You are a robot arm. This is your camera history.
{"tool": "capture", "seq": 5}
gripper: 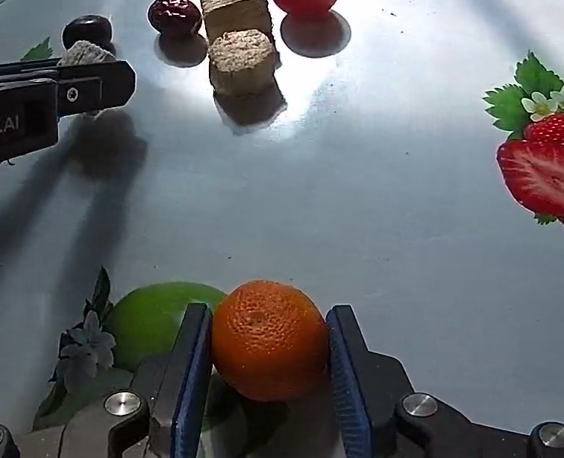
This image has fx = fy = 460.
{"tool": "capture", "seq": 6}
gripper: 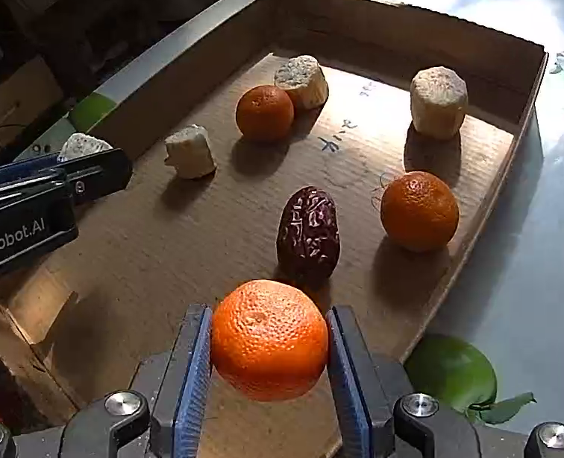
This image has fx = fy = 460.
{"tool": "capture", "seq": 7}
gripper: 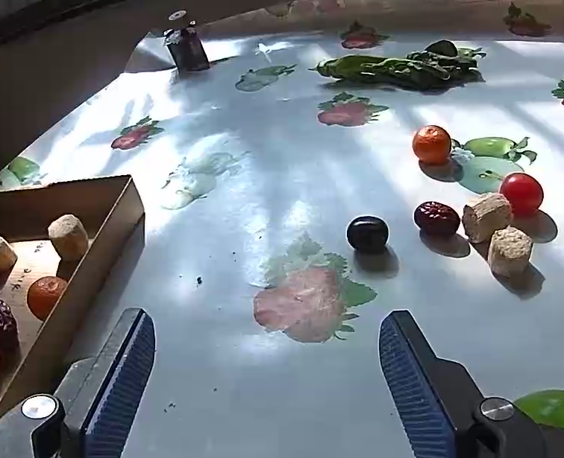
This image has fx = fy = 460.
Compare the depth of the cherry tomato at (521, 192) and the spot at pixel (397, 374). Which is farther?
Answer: cherry tomato at (521, 192)
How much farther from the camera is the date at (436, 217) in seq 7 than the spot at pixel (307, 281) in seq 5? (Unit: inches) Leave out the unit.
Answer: 5.9
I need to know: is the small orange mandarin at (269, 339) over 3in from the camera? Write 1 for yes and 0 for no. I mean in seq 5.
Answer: 1
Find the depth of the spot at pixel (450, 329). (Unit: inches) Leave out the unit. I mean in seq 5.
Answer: 5.1
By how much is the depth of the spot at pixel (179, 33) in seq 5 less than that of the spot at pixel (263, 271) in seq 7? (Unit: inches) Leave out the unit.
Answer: 4.2
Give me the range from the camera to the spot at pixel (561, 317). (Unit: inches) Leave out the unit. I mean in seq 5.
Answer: 4.8
